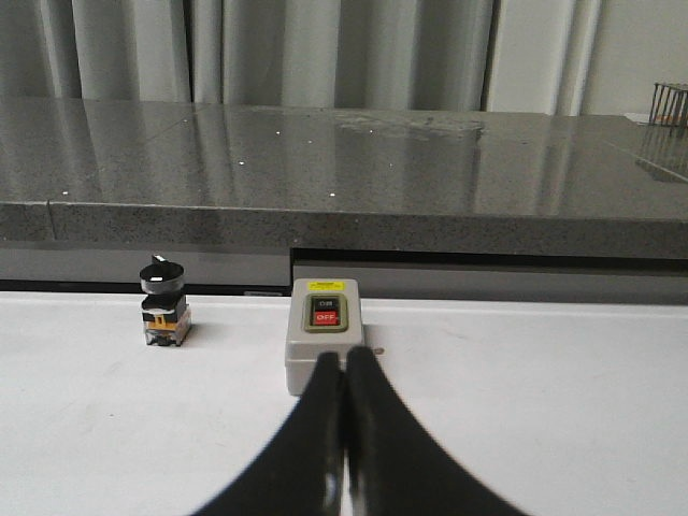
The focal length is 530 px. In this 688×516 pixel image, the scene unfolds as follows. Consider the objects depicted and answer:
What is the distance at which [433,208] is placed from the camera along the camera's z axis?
519mm

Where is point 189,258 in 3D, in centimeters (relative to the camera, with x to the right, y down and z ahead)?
(-15.2, 1.3, 53.4)

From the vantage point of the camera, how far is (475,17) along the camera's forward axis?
105.2 centimetres

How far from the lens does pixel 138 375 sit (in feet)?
1.365

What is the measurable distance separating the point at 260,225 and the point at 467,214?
0.646ft

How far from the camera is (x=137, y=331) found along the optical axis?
18.65 inches

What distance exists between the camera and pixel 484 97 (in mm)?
1123

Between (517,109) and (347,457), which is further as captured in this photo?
(517,109)

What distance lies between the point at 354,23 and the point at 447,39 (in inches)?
7.70

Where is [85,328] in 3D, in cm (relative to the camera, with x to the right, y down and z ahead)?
(-22.8, 7.4, 47.6)

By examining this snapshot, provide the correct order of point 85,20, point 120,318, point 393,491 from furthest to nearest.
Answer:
point 85,20 > point 120,318 > point 393,491

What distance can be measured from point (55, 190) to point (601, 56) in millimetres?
1016

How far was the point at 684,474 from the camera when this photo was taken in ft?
1.124

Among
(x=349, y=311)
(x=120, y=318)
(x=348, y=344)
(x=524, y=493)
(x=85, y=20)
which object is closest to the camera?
(x=524, y=493)

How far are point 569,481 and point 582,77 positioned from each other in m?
0.937

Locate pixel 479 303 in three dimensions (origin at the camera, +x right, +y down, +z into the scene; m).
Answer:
(0.142, 0.059, 0.542)

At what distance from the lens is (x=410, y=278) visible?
54.4 cm

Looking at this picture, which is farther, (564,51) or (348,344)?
(564,51)

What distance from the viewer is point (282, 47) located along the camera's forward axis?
1093 millimetres

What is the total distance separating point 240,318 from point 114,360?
11.4 cm

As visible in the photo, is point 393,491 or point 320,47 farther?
point 320,47

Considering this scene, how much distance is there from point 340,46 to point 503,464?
2.959ft

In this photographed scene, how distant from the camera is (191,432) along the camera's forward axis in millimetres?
363
